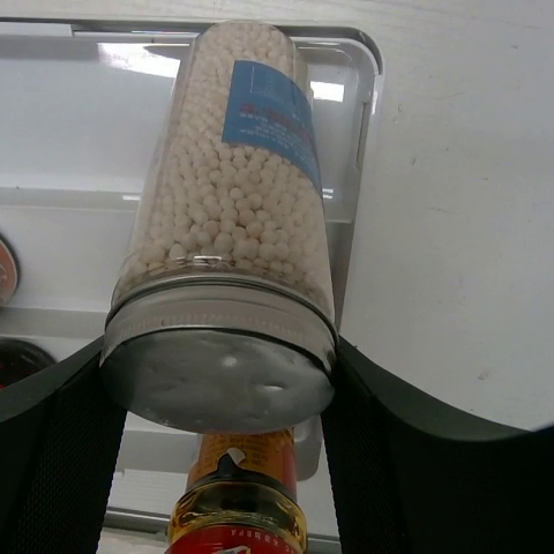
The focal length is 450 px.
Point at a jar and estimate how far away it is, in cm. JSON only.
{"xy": [227, 260], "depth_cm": 11.6}
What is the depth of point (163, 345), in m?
0.106
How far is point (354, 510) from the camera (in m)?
0.097
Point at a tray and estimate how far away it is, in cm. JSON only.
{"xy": [20, 126], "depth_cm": 24.3}
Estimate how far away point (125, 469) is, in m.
0.344
